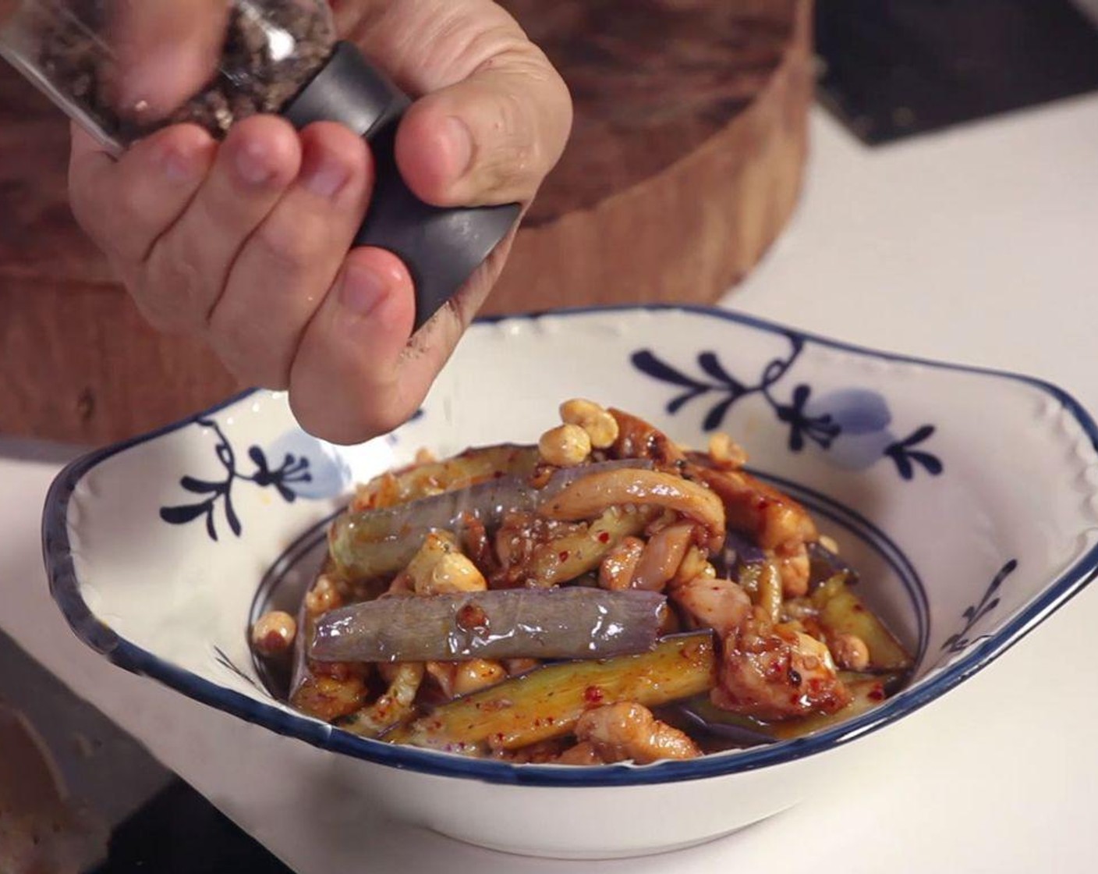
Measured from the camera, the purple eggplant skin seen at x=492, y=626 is 0.46 m away.
